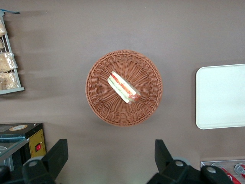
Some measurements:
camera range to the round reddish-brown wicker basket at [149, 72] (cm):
57.9
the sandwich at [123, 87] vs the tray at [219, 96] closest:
sandwich
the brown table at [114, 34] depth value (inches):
23.1
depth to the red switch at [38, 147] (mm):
600
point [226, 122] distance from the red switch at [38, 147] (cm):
79.8
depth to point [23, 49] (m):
0.598
